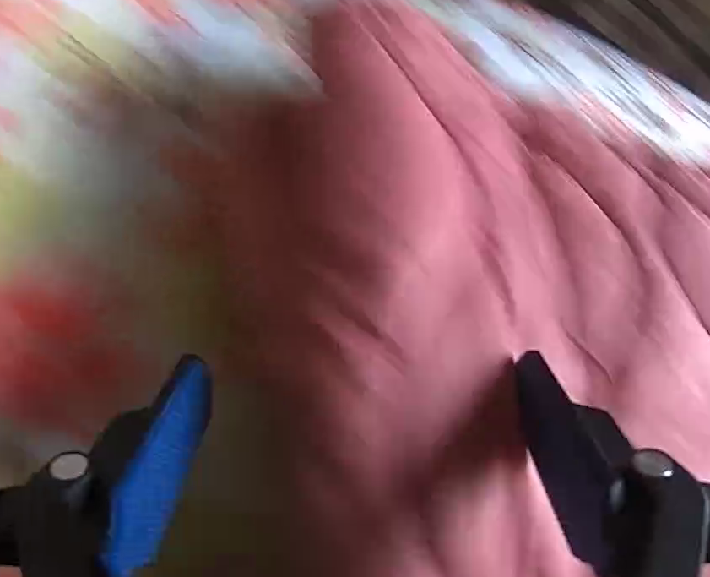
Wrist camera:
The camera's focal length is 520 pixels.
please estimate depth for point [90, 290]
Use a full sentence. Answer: Measured from the camera, point [90, 290] is 17.2 centimeters away.
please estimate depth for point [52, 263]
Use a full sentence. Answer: Measured from the camera, point [52, 263] is 17.2 centimeters away.
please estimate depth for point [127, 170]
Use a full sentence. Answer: Measured from the camera, point [127, 170] is 20.9 centimeters away.
